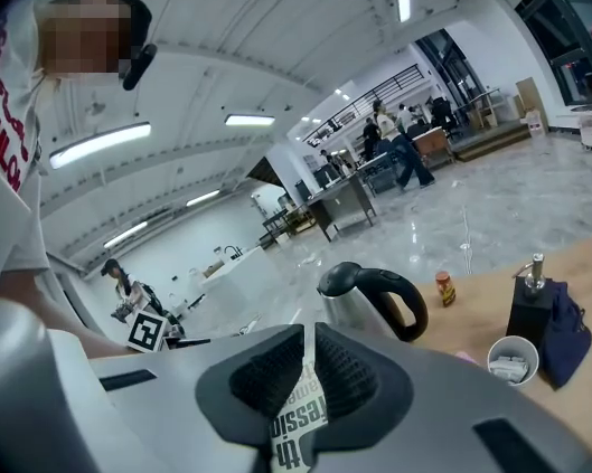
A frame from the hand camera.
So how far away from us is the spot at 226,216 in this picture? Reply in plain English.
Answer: Estimated at 5.31 meters.
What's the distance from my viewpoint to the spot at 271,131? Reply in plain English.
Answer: Roughly 4.11 meters from the viewpoint.
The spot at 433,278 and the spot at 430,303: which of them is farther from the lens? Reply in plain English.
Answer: Looks like the spot at 433,278.
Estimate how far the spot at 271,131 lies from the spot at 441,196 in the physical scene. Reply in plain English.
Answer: Best guess: 4.20 meters.
